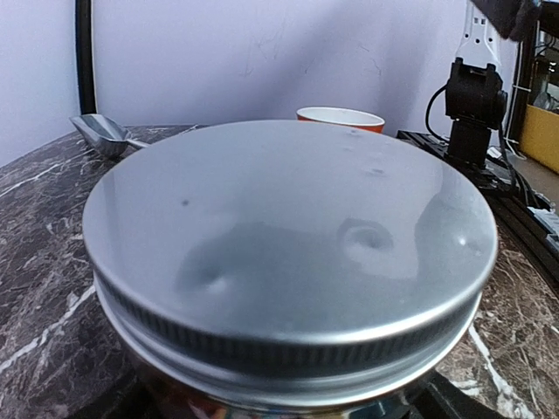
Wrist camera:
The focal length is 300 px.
The photo places pixel (53, 391) at a depth of 0.095 meters.
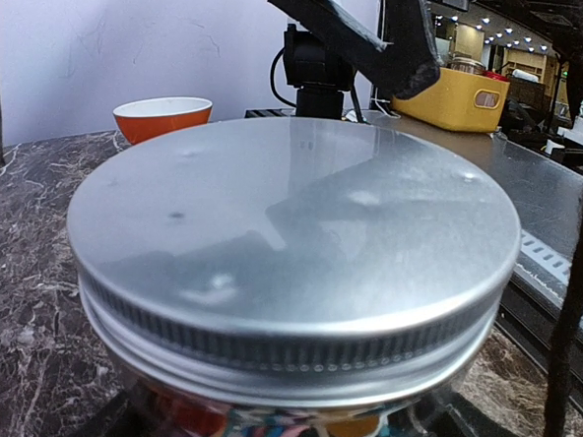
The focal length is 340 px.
The photo places pixel (72, 368) at a depth of 0.119 meters.
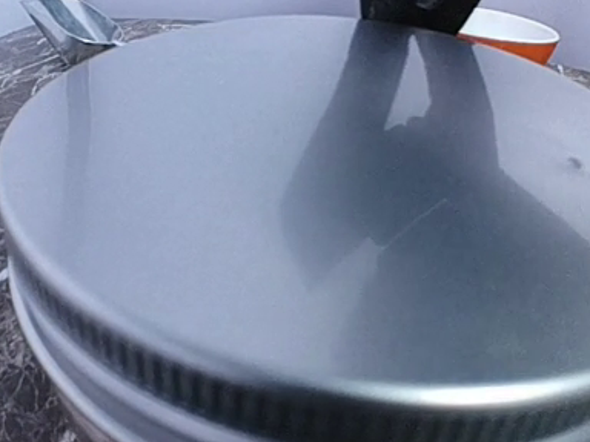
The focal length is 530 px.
The photo places pixel (506, 45) at a depth of 0.309 meters.
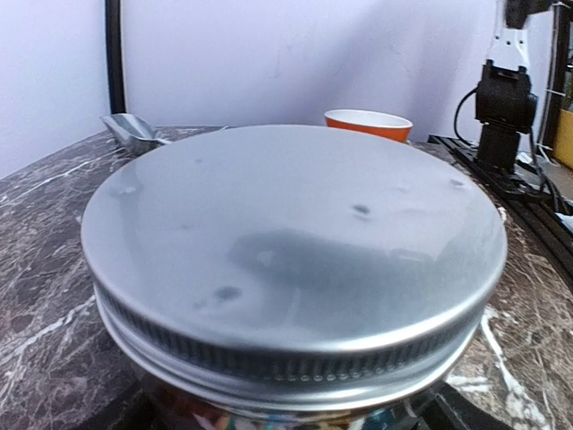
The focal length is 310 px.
The photo places pixel (448, 91) at a depth of 0.524 meters.
